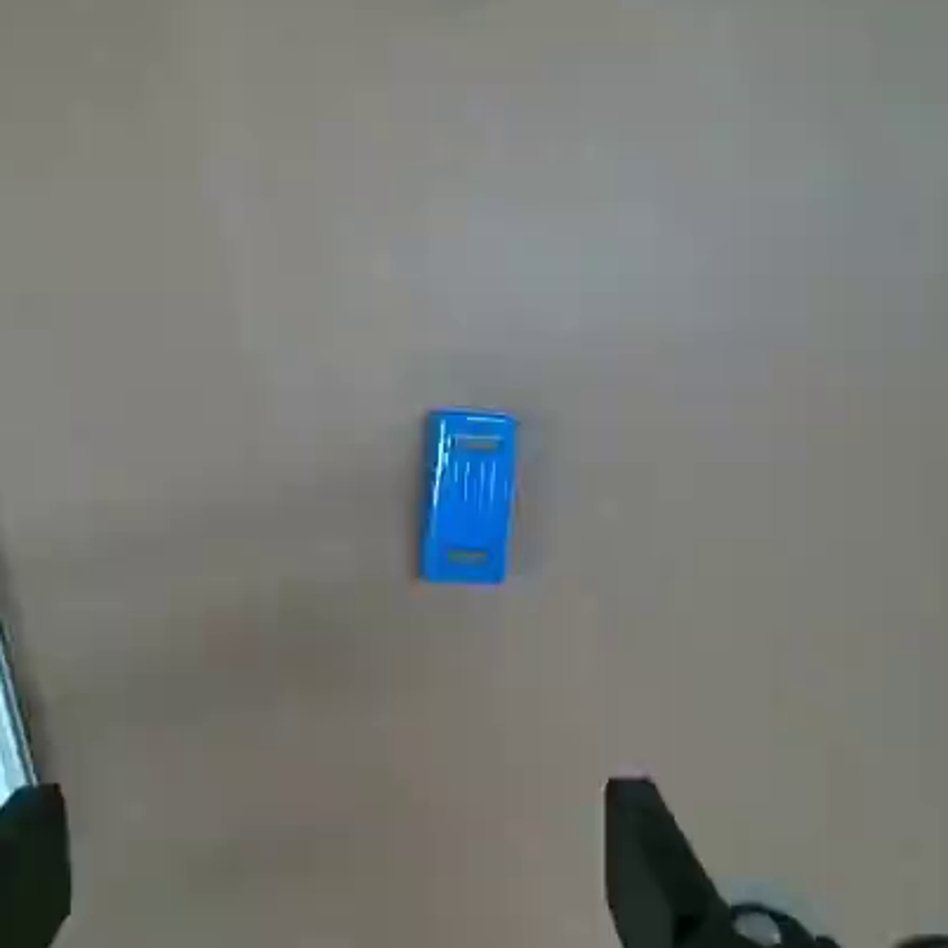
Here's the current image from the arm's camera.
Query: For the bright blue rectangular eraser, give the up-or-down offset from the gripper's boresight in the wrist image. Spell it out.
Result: Two centimetres up
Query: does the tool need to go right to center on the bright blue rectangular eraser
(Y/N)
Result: Y
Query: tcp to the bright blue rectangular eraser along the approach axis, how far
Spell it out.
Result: Forty-one centimetres
